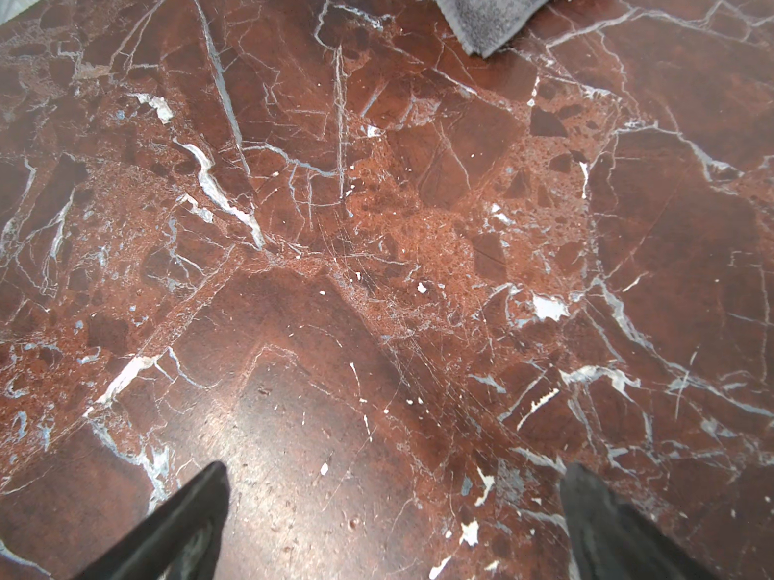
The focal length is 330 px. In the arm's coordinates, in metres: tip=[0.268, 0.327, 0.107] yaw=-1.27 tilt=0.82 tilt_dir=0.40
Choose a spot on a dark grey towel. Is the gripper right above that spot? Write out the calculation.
Dark grey towel: at (486, 17)
Where the gripper would land: (406, 448)
Error right in the image ≈ 0.072 m
Error up in the image ≈ 0.307 m
Image right, in the arm's axes = (cos(yaw), sin(yaw)) = (cos(-1.27), sin(-1.27)) = (0.296, -0.955)
Image up, in the arm's axes = (-sin(yaw), cos(yaw)) = (0.955, 0.296)
Move = error right × image right + error up × image up = 0.072 × (0.296, -0.955) + 0.307 × (0.955, 0.296) = (0.314, 0.022) m
Goal = tip + move = (0.268, 0.327) + (0.314, 0.022) = (0.582, 0.349) m
Length of the move = √(0.314² + 0.022²) = 0.315 m
Lined up (within 0.02 m)? 0.315 ≥ 0.02, so no
